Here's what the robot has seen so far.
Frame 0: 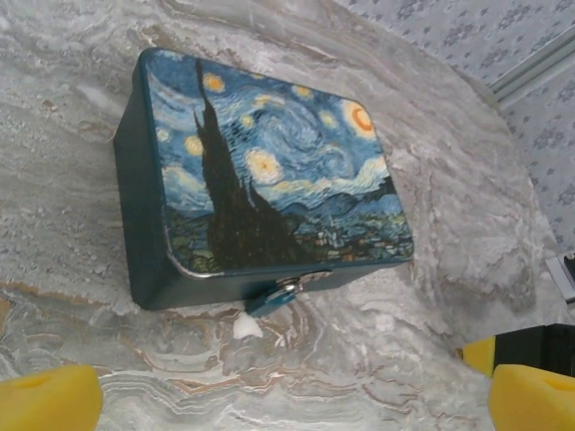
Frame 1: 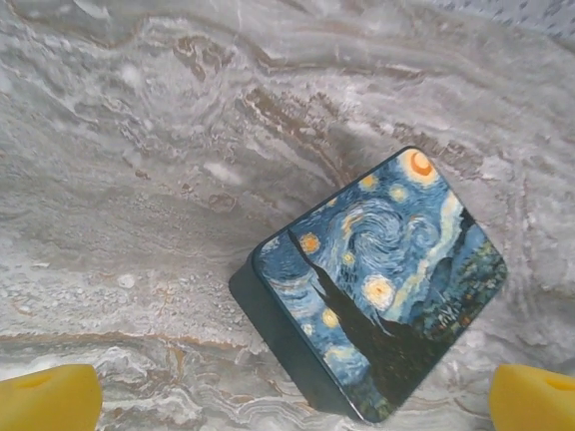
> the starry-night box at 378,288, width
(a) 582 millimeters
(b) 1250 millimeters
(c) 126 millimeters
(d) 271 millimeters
c
